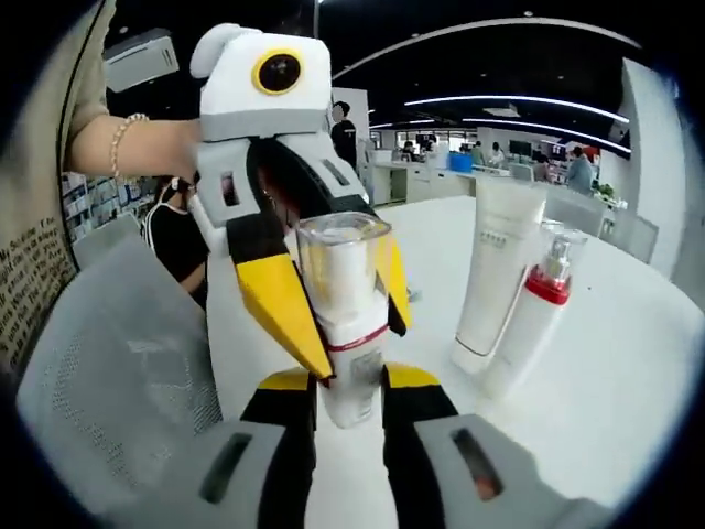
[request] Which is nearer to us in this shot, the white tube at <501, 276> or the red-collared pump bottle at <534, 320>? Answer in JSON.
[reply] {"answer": "red-collared pump bottle"}
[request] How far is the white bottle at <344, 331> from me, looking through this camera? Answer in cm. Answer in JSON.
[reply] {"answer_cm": 8}
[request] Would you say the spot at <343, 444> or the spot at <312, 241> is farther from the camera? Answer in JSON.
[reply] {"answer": "spot at <343, 444>"}
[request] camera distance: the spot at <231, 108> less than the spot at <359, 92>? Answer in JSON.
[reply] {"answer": true}
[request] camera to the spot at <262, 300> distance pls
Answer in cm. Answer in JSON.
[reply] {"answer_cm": 7}
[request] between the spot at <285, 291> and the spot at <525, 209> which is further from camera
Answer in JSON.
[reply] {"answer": "spot at <525, 209>"}
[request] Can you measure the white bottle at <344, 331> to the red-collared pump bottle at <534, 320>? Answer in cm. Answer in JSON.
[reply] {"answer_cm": 14}
